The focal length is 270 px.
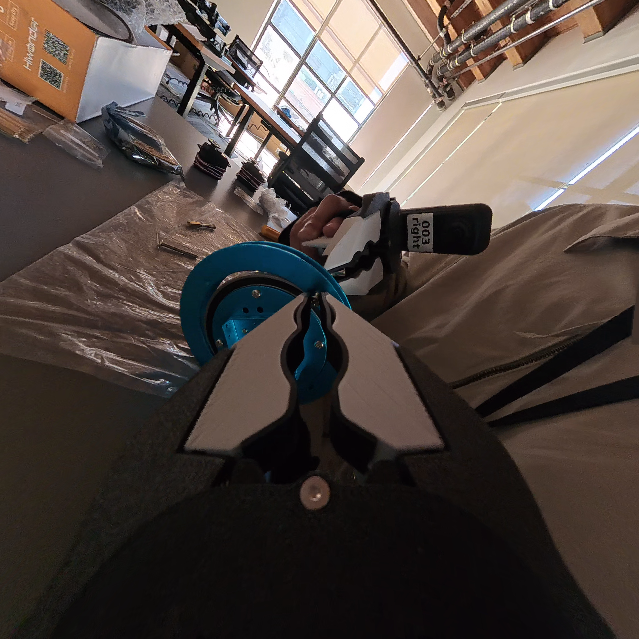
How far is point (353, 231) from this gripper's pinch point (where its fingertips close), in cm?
7.4

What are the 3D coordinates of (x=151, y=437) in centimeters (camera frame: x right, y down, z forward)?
(-4.1, 2.9, 6.5)

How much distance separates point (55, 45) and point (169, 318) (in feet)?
0.92

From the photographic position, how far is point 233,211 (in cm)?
42.3

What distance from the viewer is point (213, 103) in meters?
3.62

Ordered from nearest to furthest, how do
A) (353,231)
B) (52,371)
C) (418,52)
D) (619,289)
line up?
(52,371)
(353,231)
(619,289)
(418,52)

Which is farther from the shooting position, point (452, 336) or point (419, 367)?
point (452, 336)

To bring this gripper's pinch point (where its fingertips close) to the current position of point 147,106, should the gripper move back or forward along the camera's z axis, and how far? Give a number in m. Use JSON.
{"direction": "forward", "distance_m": 0.312}

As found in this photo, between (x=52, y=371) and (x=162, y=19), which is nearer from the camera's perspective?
(x=52, y=371)

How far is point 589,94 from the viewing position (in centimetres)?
237.1

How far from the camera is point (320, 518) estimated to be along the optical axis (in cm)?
4.9

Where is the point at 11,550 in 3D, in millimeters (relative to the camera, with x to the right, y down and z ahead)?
(-113, 85, 98)

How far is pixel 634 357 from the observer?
7.39 inches

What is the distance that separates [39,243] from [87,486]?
0.529ft

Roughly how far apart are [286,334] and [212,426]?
4.2 centimetres

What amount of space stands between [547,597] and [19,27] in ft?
1.51

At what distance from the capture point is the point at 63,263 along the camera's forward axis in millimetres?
181

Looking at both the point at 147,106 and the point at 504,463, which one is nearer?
the point at 504,463

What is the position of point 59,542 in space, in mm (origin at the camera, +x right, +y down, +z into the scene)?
(-104, 89, 107)

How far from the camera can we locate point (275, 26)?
14.329 feet

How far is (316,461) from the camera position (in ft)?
0.72

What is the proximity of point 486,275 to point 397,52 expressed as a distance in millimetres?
6370

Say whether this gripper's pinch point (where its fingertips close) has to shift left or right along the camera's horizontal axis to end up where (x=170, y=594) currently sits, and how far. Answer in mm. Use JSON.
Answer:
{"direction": "left", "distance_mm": 22}

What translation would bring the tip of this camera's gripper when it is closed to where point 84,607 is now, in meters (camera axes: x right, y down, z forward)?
(-0.034, 0.056, -0.114)

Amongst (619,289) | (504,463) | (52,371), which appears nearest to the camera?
(504,463)

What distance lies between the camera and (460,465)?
0.198 feet

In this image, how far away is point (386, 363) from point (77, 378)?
0.17m
